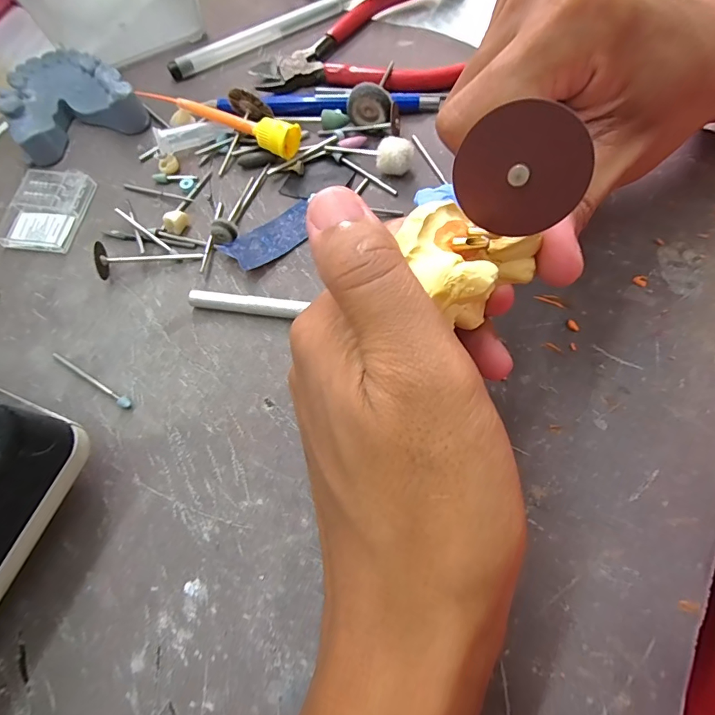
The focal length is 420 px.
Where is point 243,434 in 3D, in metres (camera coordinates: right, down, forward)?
(-0.047, 0.031, 0.172)

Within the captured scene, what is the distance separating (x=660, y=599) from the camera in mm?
147

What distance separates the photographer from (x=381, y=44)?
0.259 metres

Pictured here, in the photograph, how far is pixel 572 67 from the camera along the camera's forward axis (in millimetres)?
123

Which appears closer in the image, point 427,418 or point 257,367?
point 427,418

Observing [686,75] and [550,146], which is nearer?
[550,146]

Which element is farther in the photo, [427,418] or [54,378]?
[54,378]

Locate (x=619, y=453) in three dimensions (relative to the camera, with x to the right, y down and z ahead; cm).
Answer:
(10.3, 3.8, 16.5)

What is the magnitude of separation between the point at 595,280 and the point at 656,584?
0.124 m

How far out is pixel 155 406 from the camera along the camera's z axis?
17.7cm

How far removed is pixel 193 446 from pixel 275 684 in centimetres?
8.8

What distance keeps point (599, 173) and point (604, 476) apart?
4.34 inches

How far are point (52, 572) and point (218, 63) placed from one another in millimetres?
276

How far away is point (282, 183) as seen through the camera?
0.220 m

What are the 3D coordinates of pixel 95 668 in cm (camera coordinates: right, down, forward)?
(-8.9, 10.5, 14.3)

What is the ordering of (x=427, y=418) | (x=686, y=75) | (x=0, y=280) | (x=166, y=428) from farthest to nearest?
(x=0, y=280) > (x=166, y=428) > (x=686, y=75) > (x=427, y=418)

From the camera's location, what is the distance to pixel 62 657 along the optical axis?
0.143 m

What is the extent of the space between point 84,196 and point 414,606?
9.51 inches

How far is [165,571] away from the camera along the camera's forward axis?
0.153 meters

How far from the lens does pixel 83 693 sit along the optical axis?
14.0 cm

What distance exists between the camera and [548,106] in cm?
9.5

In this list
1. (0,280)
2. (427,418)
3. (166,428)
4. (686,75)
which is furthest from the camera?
(0,280)

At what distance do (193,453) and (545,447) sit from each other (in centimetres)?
14.0
